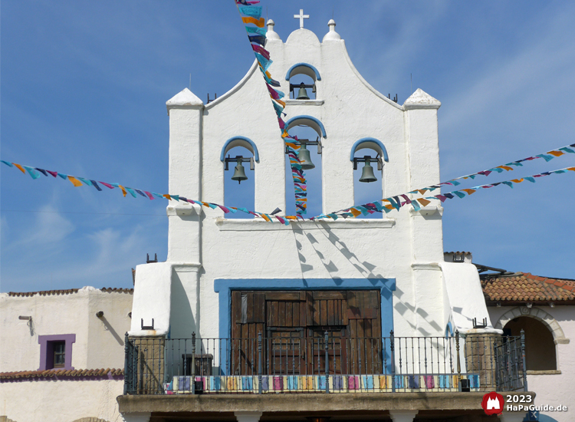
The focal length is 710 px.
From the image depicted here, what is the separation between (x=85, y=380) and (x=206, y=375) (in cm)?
720

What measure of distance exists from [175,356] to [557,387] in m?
8.80

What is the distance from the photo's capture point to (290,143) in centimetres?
1336

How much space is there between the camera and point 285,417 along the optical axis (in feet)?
42.0

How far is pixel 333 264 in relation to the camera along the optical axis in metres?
13.6

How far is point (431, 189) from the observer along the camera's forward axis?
1276 cm

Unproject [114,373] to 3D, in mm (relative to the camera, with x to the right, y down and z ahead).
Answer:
(-4400, 4127, 18141)

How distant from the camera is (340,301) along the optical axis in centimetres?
1348

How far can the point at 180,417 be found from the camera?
12125mm

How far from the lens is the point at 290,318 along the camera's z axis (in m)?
13.4

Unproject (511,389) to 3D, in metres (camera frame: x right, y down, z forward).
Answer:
(3.68, 2.92, 11.69)

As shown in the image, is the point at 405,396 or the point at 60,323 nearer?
the point at 405,396

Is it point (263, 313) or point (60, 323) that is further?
point (60, 323)

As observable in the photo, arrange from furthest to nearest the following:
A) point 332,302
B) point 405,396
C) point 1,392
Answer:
point 1,392, point 332,302, point 405,396

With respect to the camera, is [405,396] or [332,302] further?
[332,302]

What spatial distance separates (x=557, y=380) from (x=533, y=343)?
2.12 m

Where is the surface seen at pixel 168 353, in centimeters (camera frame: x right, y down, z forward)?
(-214, 255, 1280)

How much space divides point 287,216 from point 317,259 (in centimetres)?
101

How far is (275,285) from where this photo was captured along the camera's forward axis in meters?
13.5

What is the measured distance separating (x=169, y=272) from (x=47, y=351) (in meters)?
8.67

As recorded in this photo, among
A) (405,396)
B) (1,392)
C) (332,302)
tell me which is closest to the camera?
(405,396)

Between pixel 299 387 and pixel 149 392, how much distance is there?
251 cm

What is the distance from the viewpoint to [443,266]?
43.7ft
